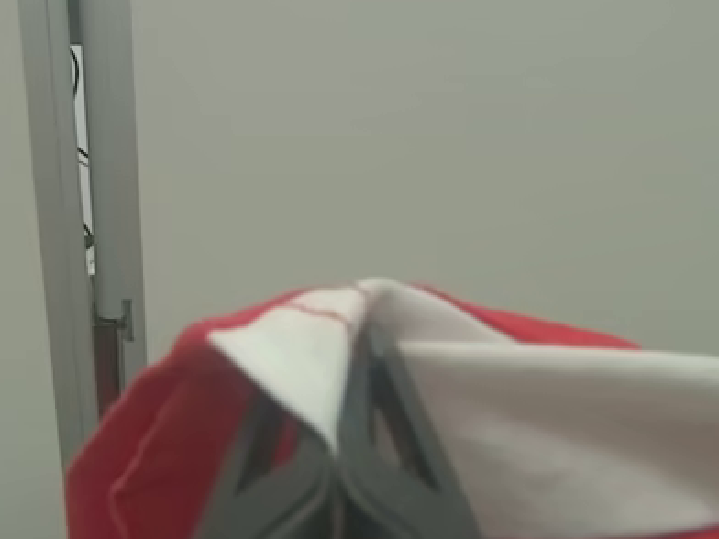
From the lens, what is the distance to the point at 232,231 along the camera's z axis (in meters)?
0.729

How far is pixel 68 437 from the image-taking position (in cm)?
70.5

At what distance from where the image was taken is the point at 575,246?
0.866 metres

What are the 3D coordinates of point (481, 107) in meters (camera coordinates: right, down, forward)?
(0.105, -0.143, 0.790)

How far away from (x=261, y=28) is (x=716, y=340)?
595 millimetres

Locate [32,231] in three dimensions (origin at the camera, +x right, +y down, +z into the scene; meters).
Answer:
(-0.240, -0.029, 0.656)

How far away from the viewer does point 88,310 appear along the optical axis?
696mm

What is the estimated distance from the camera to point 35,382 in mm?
684

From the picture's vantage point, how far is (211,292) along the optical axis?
0.734 metres

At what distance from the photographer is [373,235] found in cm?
78.0

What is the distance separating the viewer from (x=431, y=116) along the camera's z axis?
77.4 cm

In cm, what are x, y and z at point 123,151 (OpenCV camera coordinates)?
(-17.8, -9.0, 67.7)

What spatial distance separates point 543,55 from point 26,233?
18.17 inches

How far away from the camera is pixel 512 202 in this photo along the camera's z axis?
2.712 ft
